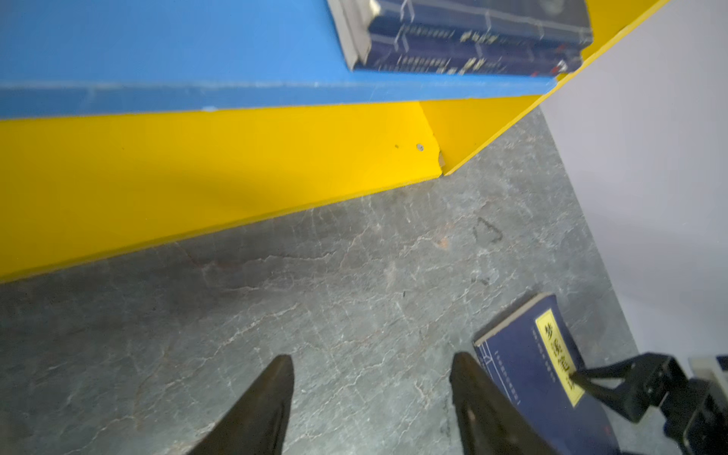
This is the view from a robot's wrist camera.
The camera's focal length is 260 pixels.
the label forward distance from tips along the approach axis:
12.5 centimeters
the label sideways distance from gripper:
right by 21.2 centimeters
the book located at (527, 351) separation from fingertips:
25.9 centimeters
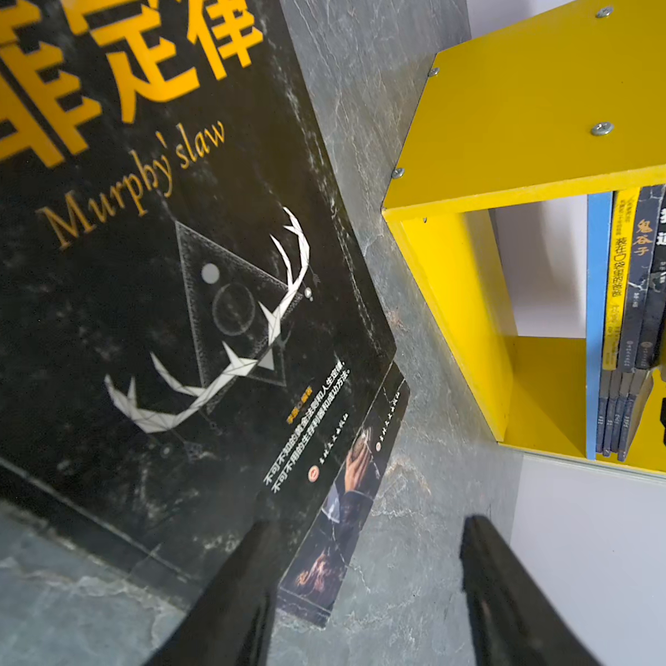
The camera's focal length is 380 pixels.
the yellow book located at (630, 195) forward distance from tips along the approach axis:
15.9 centimeters
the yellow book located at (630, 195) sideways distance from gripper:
right by 15.3 centimeters
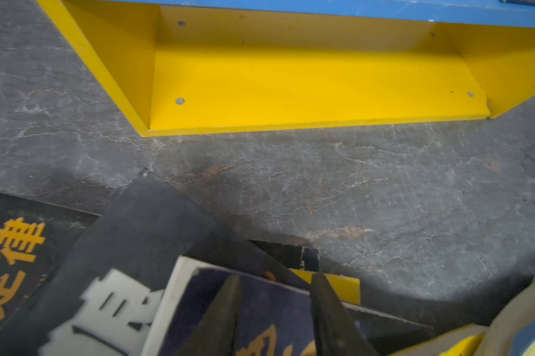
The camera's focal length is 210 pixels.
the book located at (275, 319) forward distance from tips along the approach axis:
0.6 centimeters
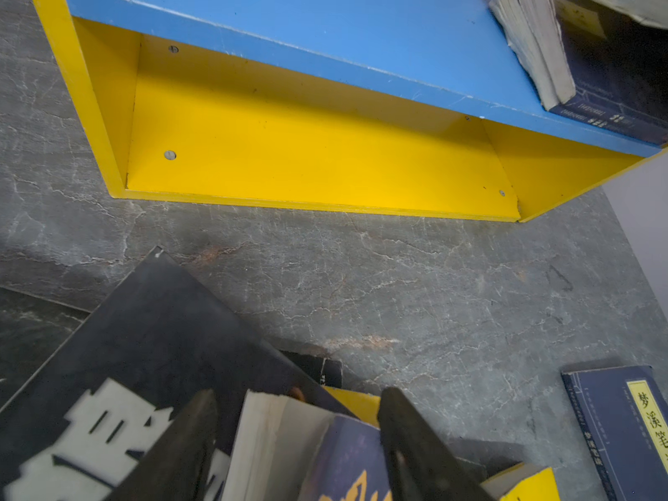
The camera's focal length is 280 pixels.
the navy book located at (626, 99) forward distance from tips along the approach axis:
19.7 centimeters
